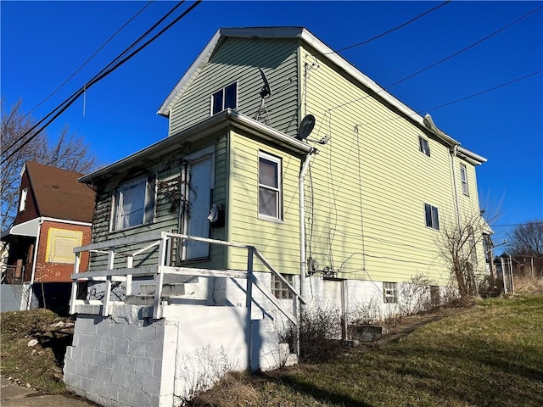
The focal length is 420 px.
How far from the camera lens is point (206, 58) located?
14367 millimetres

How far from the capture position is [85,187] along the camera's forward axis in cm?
2422

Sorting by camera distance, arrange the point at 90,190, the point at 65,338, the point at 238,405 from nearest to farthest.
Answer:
the point at 238,405 → the point at 65,338 → the point at 90,190

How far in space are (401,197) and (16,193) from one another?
83.3 feet

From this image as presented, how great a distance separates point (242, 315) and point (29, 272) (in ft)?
54.1

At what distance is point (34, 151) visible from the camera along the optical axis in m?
30.9

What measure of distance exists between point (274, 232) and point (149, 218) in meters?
3.36

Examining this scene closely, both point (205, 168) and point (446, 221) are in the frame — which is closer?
point (205, 168)

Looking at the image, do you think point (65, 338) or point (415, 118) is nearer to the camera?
point (65, 338)

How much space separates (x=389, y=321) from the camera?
39.1ft

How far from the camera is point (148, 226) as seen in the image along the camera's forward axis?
1059cm

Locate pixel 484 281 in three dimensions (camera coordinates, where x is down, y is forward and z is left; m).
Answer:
(3.40, 18.34, -9.23)

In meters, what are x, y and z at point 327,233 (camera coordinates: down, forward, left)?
(0.78, 11.00, -1.46)

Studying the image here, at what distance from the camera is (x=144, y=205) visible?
10938mm

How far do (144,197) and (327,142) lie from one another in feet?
16.8

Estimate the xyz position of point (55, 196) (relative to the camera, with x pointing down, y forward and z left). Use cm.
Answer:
(-37, 2195, 1118)

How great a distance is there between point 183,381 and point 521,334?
7.25 meters

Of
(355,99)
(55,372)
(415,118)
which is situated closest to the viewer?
(55,372)

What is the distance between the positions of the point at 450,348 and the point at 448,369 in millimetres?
1537

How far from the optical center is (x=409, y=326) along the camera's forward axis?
1060 cm

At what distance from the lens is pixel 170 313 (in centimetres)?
588

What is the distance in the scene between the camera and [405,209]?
48.4 feet

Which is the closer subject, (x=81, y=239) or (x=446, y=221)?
(x=446, y=221)
